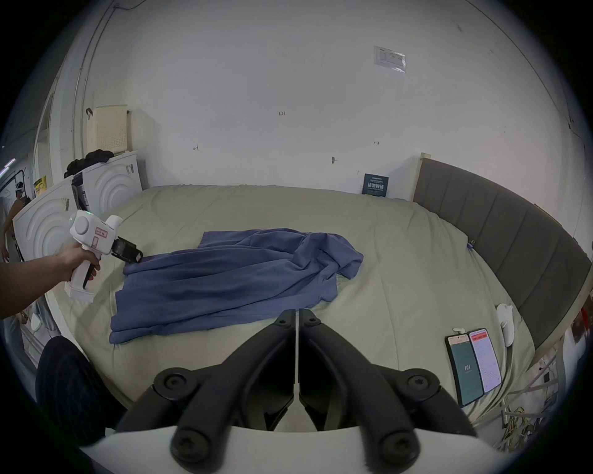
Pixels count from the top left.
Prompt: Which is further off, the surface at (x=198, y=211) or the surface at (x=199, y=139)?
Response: the surface at (x=199, y=139)

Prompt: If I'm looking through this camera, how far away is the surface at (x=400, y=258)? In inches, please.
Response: about 17.8 in

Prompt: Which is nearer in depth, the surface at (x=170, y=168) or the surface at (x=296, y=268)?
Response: the surface at (x=296, y=268)

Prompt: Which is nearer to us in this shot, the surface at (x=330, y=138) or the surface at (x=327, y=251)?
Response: the surface at (x=327, y=251)

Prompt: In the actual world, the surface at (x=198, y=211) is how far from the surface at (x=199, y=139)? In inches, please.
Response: about 29.3 in

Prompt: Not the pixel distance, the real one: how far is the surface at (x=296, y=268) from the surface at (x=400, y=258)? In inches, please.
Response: about 12.5 in

